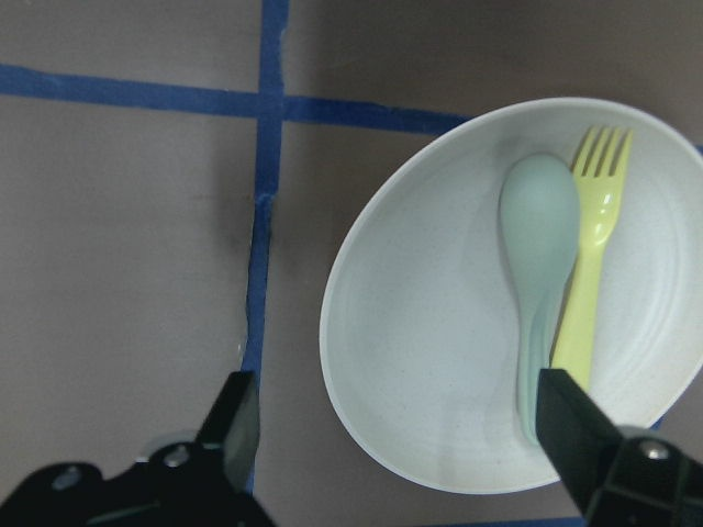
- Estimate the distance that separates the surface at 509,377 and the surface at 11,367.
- 24.1 cm.
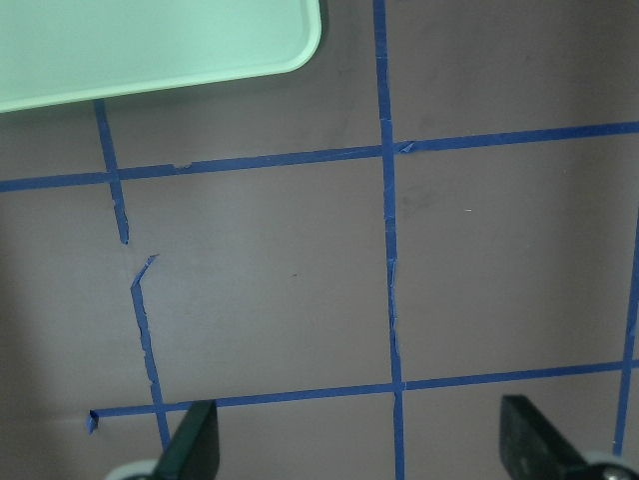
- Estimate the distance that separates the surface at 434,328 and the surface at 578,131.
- 22.4 cm.
